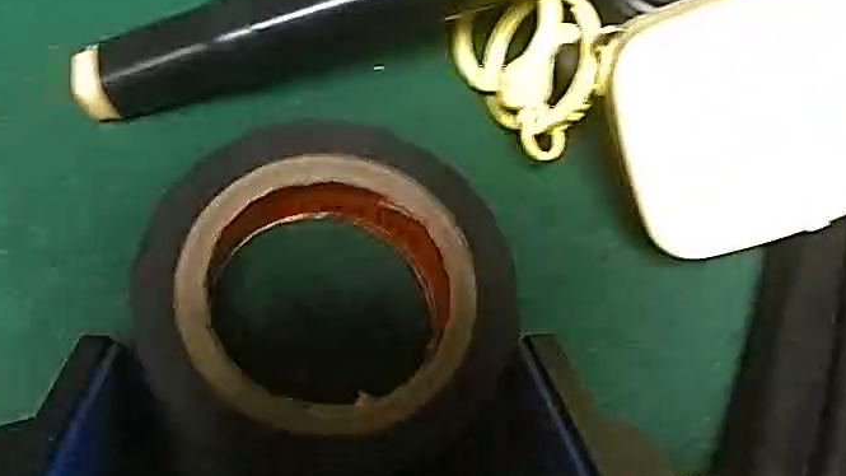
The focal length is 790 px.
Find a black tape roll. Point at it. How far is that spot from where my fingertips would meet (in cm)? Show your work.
Where the fingertips would meet: at (313, 351), depth: about 13.1 cm
Black tape roll: at (314, 168), depth: about 13.0 cm
Forward = object depth - fingertip depth = 13.0 - 13.1 = -0.1 cm
Right of the fingertips: about 0.0 cm
Down from the fingertips: about -3.1 cm
Total distance = sqrt(forward^2 + right^2 + down^2) = sqrt((-0.1)^2 + 0.0^2 + (-3.1)^2) = 3.1 cm
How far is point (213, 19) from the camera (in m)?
0.141
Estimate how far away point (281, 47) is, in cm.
14.2
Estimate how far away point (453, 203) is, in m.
0.127
